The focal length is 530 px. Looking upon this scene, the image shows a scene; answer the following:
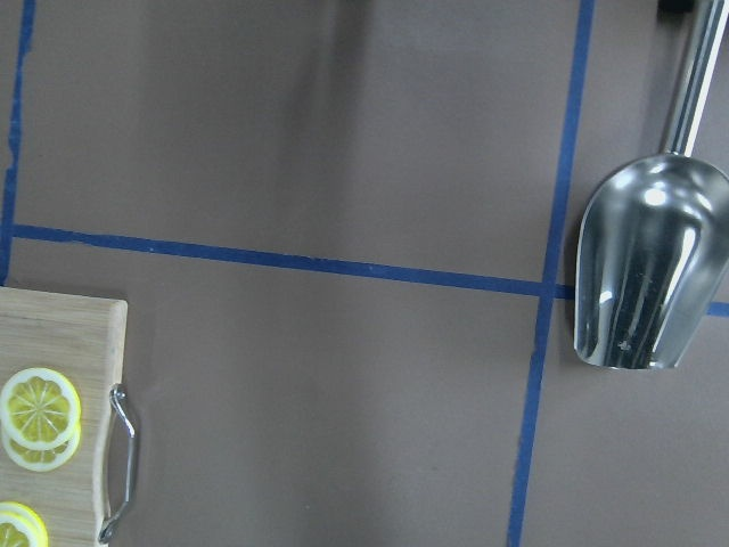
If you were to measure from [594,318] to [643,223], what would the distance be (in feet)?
0.23

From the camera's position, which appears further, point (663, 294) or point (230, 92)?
point (230, 92)

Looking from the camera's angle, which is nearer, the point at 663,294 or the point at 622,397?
the point at 663,294

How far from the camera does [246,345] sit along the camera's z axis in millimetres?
389

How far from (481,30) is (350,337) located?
0.24 m

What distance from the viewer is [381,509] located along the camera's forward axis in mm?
388

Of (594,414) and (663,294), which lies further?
(594,414)

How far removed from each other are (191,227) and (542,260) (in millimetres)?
255

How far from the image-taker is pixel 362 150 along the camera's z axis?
1.242 feet

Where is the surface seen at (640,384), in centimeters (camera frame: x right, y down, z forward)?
(19.6, 8.0, 37.5)

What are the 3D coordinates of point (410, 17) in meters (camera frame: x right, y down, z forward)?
(0.032, -0.180, 0.373)

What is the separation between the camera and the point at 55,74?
38.8cm

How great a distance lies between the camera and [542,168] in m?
0.37

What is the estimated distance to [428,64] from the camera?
0.37m

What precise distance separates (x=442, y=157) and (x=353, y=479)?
24.3 cm

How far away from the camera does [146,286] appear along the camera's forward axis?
39.1 cm

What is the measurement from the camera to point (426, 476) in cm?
38.6

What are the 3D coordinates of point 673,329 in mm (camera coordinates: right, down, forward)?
(204, 39, 349)

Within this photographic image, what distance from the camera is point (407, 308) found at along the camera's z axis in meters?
0.38

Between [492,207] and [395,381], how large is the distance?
14.3cm

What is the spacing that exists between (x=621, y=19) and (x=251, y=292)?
1.065 feet
